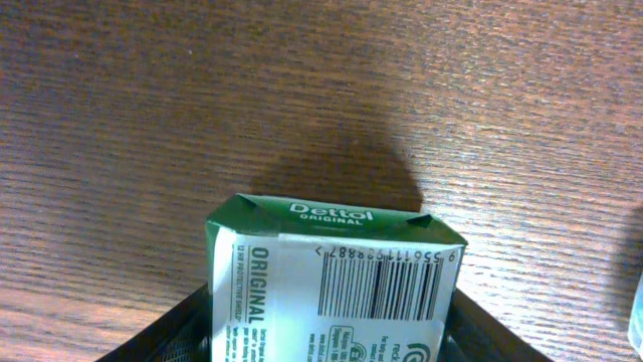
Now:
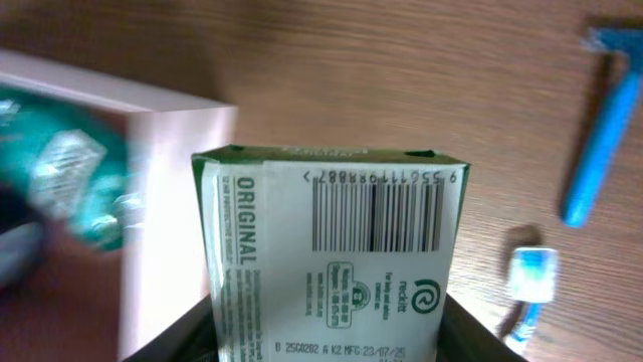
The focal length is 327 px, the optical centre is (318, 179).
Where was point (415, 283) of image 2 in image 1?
moved
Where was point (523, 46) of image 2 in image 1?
out of view
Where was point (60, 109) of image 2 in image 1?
out of view
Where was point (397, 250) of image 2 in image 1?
moved
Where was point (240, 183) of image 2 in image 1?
moved
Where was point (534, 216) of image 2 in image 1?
out of view
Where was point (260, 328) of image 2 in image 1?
moved
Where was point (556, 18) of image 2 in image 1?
out of view
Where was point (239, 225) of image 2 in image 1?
moved
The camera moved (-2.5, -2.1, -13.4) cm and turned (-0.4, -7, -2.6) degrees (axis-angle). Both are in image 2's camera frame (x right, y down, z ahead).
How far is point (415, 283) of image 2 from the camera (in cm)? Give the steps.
In image 1: it moved, so can't triangulate
Depth by eye ≈ 6.8 cm
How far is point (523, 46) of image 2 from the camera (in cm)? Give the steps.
In image 1: out of view, so can't triangulate
Depth by eye ≈ 19.2 cm
